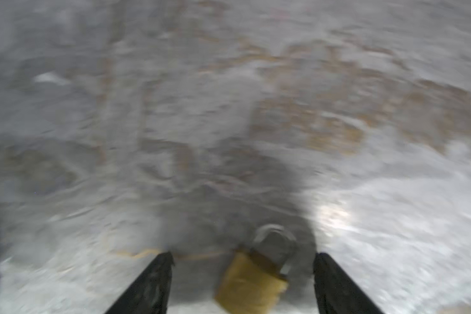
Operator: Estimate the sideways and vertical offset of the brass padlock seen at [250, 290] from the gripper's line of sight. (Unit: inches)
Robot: 0.1 inches right and 0.3 inches down in the gripper frame.
